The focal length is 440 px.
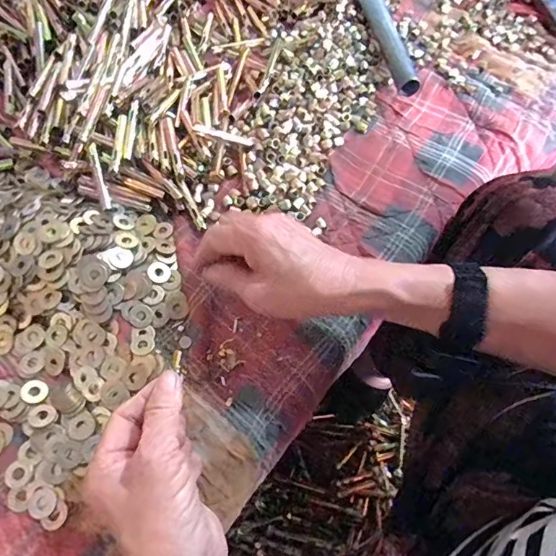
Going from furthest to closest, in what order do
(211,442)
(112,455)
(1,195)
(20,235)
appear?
1. (1,195)
2. (20,235)
3. (211,442)
4. (112,455)

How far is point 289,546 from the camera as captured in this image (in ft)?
1.864

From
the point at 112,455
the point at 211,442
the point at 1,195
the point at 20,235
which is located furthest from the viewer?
the point at 1,195

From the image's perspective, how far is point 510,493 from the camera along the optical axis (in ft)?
1.231

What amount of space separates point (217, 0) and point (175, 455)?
1.852 ft

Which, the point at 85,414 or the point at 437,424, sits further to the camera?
the point at 437,424

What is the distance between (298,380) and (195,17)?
0.478m

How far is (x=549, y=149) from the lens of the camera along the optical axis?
0.483 m

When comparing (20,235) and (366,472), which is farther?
(366,472)

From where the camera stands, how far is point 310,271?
0.296m

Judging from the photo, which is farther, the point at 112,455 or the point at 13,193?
the point at 13,193

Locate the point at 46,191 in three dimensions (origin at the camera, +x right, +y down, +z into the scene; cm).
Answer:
(-21.5, -8.0, 40.7)

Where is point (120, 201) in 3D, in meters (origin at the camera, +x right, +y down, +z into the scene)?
(-0.152, -0.074, 0.425)

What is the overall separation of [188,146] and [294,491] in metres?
0.475

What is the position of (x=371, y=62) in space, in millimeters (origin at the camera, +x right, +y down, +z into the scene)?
(111, -257, 523)

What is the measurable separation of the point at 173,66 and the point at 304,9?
0.189 metres

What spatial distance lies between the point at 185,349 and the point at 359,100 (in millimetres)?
338

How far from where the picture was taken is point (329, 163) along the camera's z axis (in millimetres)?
457

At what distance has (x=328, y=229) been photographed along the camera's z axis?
426mm

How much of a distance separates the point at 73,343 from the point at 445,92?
47.3cm

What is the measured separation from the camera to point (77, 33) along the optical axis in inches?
18.63

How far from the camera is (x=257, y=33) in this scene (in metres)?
0.545

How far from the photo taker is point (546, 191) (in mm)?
342
